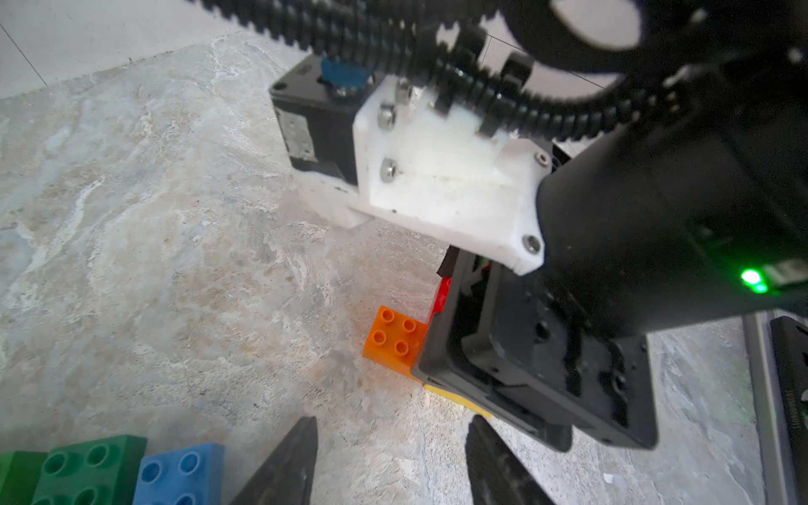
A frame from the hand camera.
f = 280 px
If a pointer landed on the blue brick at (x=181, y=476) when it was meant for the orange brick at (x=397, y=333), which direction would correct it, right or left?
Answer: Right
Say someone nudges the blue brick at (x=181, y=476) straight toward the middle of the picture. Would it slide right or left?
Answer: Right
